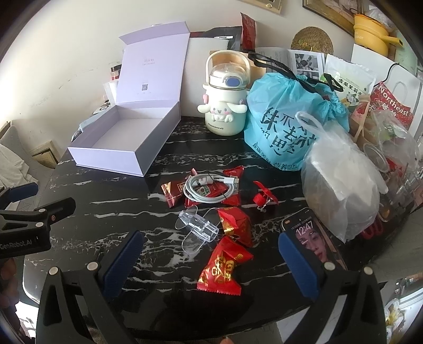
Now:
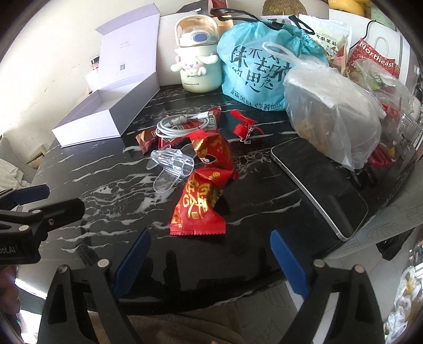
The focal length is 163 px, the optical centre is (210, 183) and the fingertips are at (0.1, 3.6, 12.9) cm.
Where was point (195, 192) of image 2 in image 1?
[223, 267]
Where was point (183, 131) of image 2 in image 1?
[210, 199]
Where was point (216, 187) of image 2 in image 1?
[237, 262]
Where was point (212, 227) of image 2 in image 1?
[231, 290]
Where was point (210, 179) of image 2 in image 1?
[235, 258]
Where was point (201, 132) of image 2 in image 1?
[229, 209]
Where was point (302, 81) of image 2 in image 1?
[323, 167]
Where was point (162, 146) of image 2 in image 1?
[189, 205]
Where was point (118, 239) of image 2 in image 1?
[151, 286]
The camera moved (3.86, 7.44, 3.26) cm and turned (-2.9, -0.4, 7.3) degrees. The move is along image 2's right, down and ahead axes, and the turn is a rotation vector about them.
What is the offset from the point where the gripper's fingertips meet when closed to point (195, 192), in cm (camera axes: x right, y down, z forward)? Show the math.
In image 1: (223, 267)
Lens distortion: too large to triangulate
Estimated depth: about 13.3 cm
Right of the camera = (x - centre x) * depth / focal length = (195 - 210) * 13.3 / 163 = -1.2 cm
Down from the camera = (y - centre y) * depth / focal length = (192 - 183) * 13.3 / 163 = 0.7 cm
From the fingertips = (right, down, depth) - fingertips = (-1.2, 0.7, 13.3) - (0.1, 3.6, 12.9) = (-1.3, -2.9, 0.4) cm
Between the fingers? no
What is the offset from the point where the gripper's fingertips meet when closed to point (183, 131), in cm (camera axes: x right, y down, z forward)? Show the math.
In image 1: (210, 199)
Lens distortion: small
With the camera's turn undone = (210, 199) rotated by (2.9, 0.4, -7.3) degrees = (213, 191)
Disparity in y = 191 - 131 = 60 px
Pixels from centre = 191 - 183 = 8 px
Depth = (focal length * move down - pixels from centre * move ahead) / disparity = (163 * 7.44 - 8 * 3.26) / 60 = (1212.72 - 26.08) / 60 = 1186.64 / 60 = 19.8 cm
Right of the camera: about -3.5 cm
Down from the camera: about -6.5 cm
From the fingertips = (right, down, depth) - fingertips = (-3.5, -6.5, 19.8) - (0.1, 3.6, 12.9) = (-3.6, -10.1, 6.9) cm
Between the fingers? no
